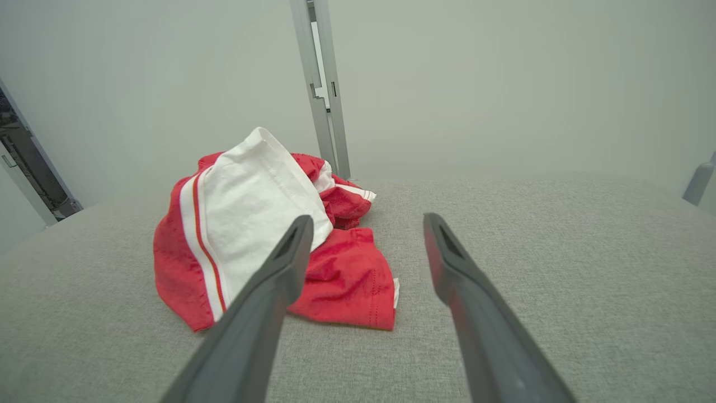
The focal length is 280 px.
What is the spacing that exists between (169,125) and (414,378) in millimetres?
907

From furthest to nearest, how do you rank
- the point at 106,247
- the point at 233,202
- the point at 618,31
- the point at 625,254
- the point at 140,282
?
the point at 618,31
the point at 106,247
the point at 140,282
the point at 625,254
the point at 233,202

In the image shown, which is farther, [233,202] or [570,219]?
[570,219]

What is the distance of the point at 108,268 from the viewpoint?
1.067ft

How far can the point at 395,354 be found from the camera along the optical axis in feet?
0.658

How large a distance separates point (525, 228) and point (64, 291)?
1.731 feet

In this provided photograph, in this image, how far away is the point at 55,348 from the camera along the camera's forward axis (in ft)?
0.772

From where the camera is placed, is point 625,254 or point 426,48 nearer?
point 625,254

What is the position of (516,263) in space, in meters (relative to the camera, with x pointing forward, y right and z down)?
(0.261, 0.152, 0.060)

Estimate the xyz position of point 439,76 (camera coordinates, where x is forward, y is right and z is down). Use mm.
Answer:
(639, 195, -290)

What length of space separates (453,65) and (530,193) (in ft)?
1.284

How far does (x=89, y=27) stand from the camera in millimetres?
681

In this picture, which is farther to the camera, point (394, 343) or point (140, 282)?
point (140, 282)

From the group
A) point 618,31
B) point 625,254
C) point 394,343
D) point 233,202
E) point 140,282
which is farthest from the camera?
point 618,31

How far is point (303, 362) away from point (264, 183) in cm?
14.7

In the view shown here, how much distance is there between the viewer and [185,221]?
229 mm

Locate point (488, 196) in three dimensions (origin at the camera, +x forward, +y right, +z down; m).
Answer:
(0.374, 0.180, -0.006)

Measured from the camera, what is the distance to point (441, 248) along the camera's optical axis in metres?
0.088

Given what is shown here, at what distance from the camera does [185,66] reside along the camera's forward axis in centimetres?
70.2

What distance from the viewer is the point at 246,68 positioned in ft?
2.257

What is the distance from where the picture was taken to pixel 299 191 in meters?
0.253

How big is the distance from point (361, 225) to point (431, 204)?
104 millimetres

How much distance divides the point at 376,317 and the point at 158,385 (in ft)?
0.564
